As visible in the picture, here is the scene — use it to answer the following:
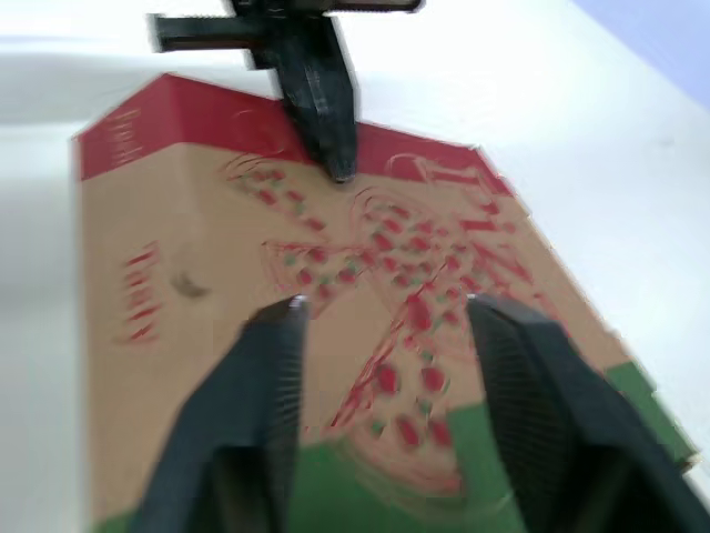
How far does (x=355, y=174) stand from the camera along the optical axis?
21.0 centimetres

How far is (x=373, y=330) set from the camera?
0.508 feet

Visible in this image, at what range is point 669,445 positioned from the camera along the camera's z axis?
185mm

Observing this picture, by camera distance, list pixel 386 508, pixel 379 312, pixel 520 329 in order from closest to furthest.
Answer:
1. pixel 520 329
2. pixel 386 508
3. pixel 379 312

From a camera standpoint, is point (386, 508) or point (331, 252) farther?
point (331, 252)

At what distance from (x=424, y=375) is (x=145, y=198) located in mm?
117

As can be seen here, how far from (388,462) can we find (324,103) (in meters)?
0.146

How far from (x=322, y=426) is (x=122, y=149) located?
133 millimetres

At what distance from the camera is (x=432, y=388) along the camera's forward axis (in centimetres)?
15.1

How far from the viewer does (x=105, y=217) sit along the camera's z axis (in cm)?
15.7

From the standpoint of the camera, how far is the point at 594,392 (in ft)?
0.204

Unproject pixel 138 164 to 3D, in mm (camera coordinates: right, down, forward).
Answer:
(-83, -39, 165)

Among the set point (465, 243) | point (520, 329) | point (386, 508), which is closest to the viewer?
point (520, 329)

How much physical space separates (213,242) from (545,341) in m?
0.108

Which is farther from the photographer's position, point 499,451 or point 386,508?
point 386,508

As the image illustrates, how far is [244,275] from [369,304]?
4.7cm

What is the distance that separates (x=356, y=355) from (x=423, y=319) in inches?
1.50

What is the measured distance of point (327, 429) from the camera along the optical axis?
0.124 metres

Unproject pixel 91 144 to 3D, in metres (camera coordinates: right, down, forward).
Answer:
(-0.111, -0.052, 0.181)

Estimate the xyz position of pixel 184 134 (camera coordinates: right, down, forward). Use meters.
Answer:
(-0.067, -0.052, 0.168)

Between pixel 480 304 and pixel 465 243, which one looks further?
pixel 465 243

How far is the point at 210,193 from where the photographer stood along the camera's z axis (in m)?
0.157

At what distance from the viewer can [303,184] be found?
186mm
